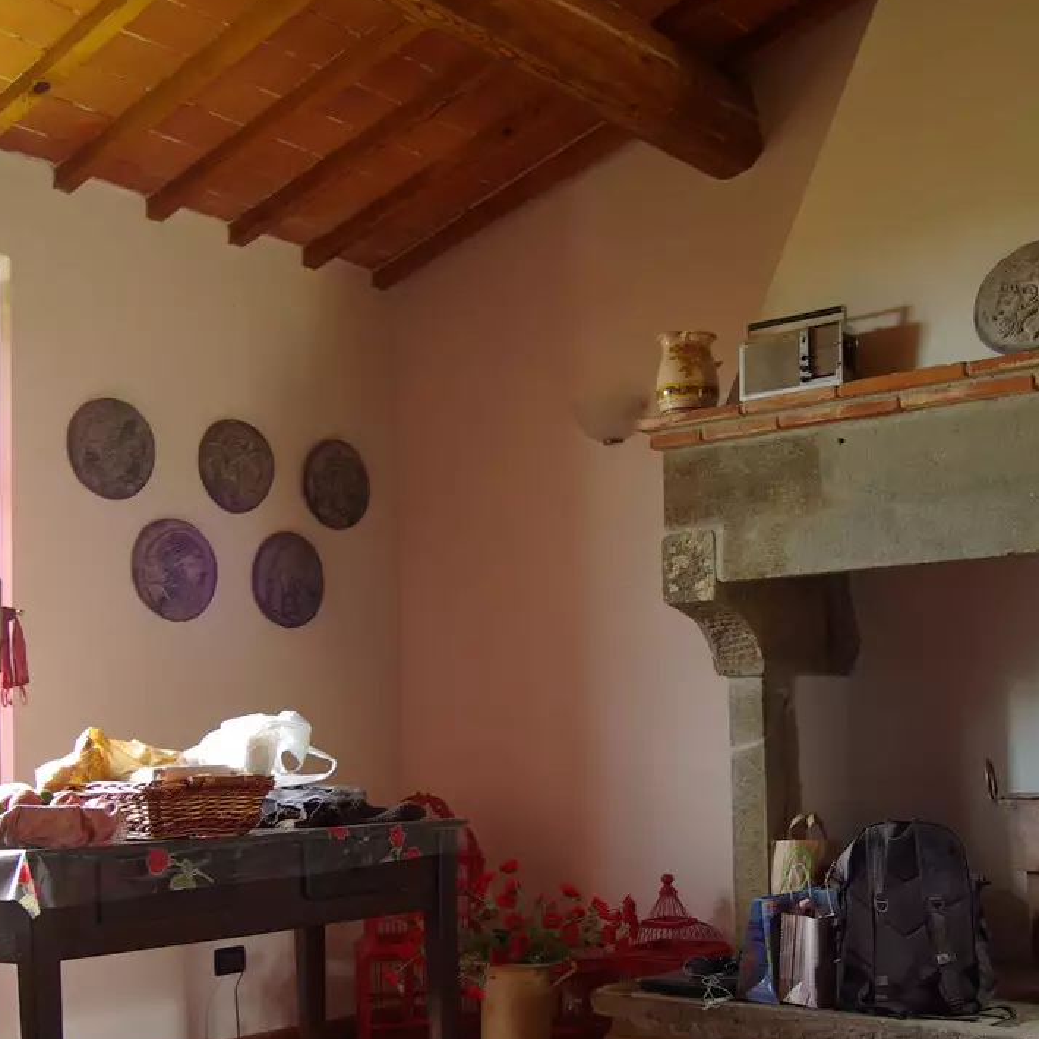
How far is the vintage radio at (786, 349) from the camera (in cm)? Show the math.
Edge pixels: (738, 366), (851, 344)
Actual size ≈ 30.8 cm
Size in the image = √((851 - 738)² + (366 - 344)²) = 115 px
Focal length ≈ 1480 px
Distance = focal length × actual size / size in the image = 1480 × 30.8 / 115 = 396.4 cm
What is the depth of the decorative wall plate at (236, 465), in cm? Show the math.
Edge pixels: (236, 418), (236, 514)
Actual size ≈ 33.6 cm
Size in the image = 514 - 418 = 96 px
Distance = focal length × actual size / size in the image = 1480 × 33.6 / 96 = 518.0 cm
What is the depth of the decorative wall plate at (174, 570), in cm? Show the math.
Edge pixels: (175, 518), (175, 623)
Actual size ≈ 35.4 cm
Size in the image = 623 - 518 = 105 px
Distance = focal length × actual size / size in the image = 1480 × 35.4 / 105 = 499.0 cm
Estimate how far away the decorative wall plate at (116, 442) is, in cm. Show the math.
Edge pixels: (110, 396), (110, 500)
Actual size ≈ 33.9 cm
Size in the image = 500 - 396 = 104 px
Distance = focal length × actual size / size in the image = 1480 × 33.9 / 104 = 482.4 cm
